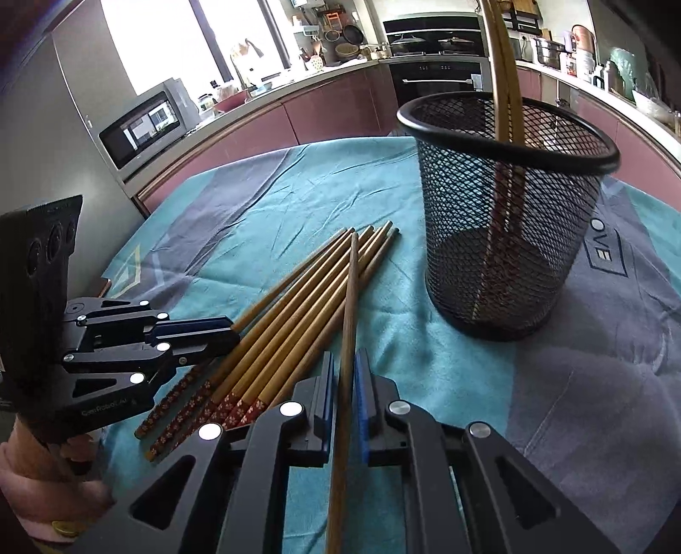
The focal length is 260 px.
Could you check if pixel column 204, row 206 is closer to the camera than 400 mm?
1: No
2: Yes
2

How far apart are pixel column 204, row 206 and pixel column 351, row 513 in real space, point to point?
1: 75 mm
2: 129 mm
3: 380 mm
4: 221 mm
3

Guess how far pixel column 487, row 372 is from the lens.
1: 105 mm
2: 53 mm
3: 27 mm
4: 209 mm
1

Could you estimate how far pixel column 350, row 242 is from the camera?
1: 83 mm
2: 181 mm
2

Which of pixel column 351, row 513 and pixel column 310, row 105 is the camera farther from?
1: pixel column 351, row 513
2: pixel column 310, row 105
2

